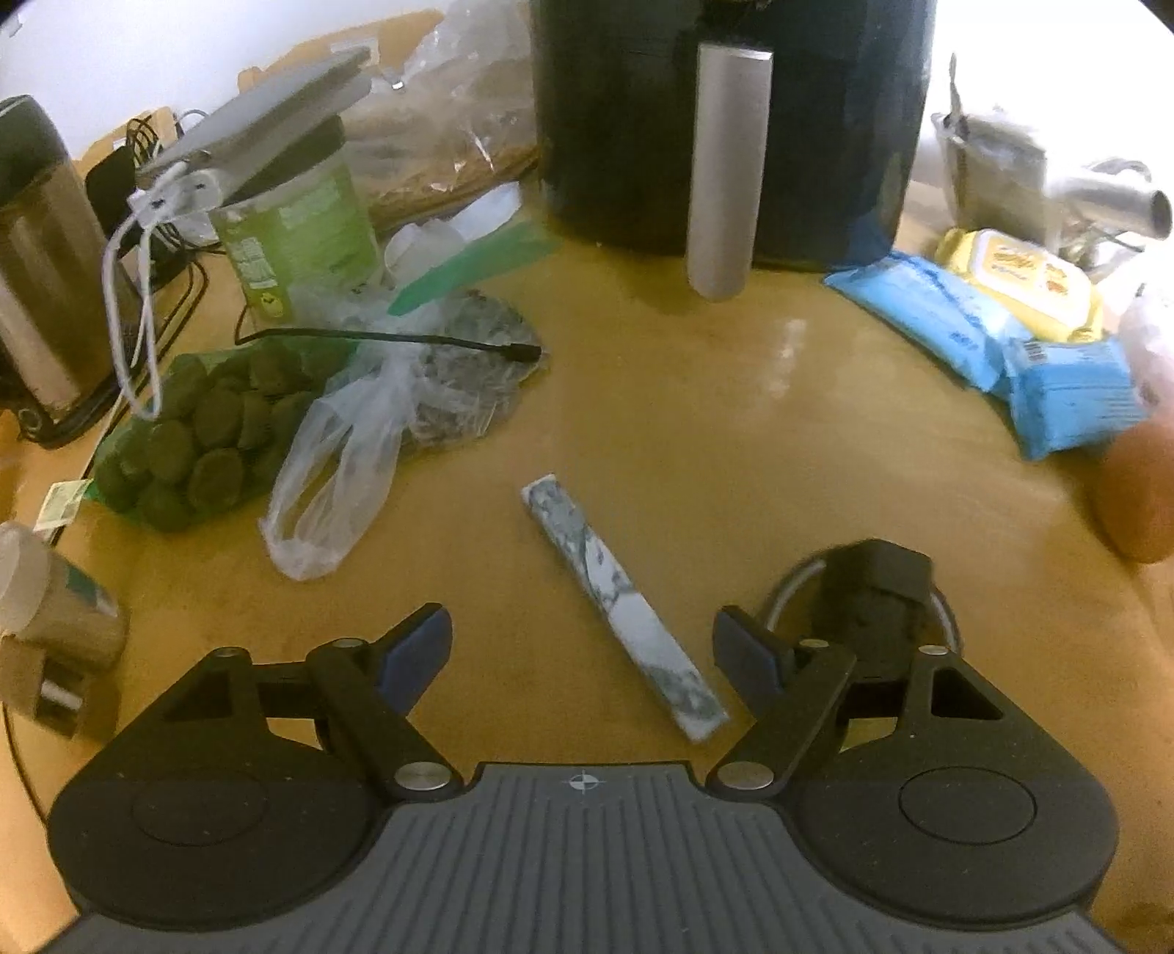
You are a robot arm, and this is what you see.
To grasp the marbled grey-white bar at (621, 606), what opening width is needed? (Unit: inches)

0.6 inches

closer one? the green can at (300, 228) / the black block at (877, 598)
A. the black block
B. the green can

A

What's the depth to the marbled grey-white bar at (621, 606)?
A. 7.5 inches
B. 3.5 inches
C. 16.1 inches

A

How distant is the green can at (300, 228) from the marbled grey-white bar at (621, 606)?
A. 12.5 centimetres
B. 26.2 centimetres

B

